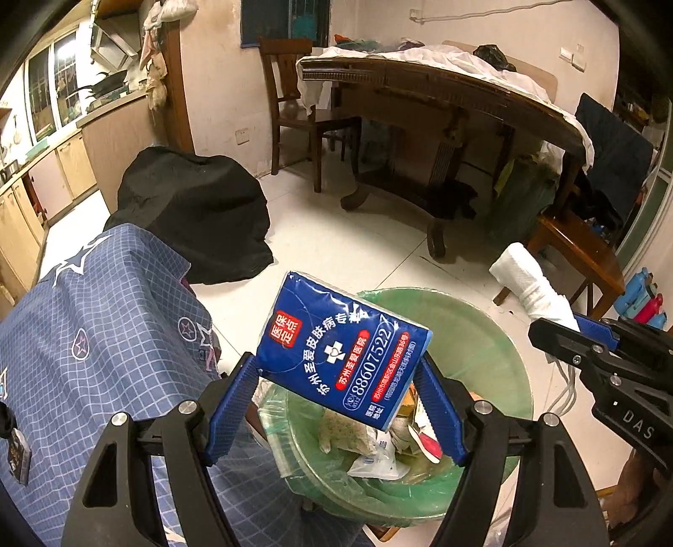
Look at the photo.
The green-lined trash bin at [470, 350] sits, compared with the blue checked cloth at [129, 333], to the right in the photo.
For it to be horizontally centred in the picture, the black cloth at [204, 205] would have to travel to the right.
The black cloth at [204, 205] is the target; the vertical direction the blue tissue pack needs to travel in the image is up.
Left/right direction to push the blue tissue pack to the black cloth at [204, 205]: left.
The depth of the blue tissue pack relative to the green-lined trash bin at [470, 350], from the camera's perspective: closer.
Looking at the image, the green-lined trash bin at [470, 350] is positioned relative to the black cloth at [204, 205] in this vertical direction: down.
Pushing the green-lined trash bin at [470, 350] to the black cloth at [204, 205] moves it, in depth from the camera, farther
